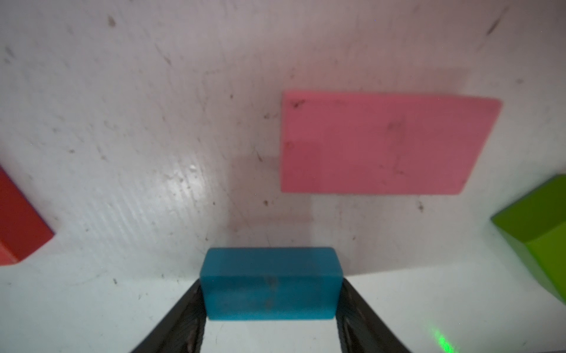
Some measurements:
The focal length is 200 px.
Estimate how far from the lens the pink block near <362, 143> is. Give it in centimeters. 5.9 cm
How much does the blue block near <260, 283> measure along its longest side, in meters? 0.060 m
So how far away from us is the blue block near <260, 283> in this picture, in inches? 3.3 in
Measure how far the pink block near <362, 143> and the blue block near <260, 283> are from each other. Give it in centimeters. 6.7 cm
